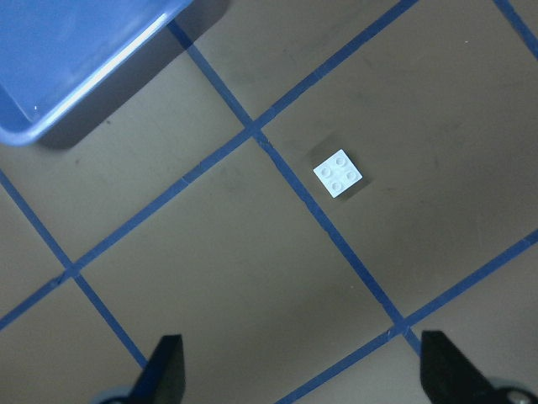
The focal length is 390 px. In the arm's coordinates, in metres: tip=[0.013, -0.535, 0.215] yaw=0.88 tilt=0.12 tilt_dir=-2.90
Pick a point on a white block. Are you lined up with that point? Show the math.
White block: pixel (337, 172)
Going straight down, the gripper lands at: (305, 252)
Gap right in the image: about 0.030 m
Gap up in the image: about 0.075 m
Image right, in the arm's axes = (cos(yaw), sin(yaw)) = (cos(0.88), sin(0.88)) = (0.637, 0.771)
Image up, in the arm's axes = (-sin(yaw), cos(yaw)) = (-0.771, 0.637)
Move = gap right * image right + gap up * image up = 0.030 * (0.637, 0.771) + 0.075 * (-0.771, 0.637) = (-0.039, 0.071) m
Target = tip + move = (0.013, -0.535) + (-0.039, 0.071) = (-0.026, -0.464) m
Distance to move = sqrt((-0.039)^2 + 0.071^2) = 0.081 m
Lined up (within 0.02 m)? 0.081 >= 0.02, so no
